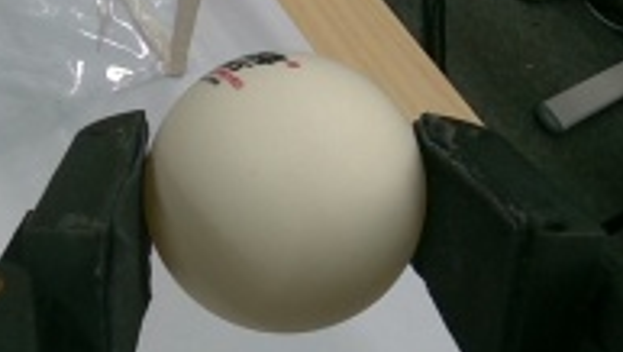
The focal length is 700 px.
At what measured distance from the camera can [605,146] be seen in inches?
57.49

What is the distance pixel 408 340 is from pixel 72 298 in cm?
31.7

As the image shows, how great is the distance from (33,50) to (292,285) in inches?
12.93

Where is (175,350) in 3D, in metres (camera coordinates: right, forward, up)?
(-0.063, 0.321, -0.079)

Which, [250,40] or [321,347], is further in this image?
[250,40]

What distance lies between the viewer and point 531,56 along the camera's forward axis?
59.53 inches

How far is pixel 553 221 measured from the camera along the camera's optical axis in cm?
7.3

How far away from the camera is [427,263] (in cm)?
9.3

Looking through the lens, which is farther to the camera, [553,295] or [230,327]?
[230,327]

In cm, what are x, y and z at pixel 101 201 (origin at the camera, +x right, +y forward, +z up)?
(-2.2, 7.2, -0.3)

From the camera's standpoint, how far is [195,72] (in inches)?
15.62

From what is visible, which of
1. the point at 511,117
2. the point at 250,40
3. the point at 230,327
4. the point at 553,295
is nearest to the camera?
the point at 553,295

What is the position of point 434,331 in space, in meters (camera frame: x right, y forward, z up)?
(0.061, 0.378, -0.079)

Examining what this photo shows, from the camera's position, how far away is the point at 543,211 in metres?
0.07

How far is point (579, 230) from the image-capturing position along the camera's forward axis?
72 millimetres

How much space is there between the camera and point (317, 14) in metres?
0.48

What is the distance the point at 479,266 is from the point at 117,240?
0.04 m

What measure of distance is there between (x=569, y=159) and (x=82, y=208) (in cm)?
142.8

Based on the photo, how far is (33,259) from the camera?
2.65 inches

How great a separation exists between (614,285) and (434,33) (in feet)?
4.64

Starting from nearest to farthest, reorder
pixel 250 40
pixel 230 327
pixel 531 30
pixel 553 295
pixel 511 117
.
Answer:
pixel 553 295
pixel 230 327
pixel 250 40
pixel 511 117
pixel 531 30
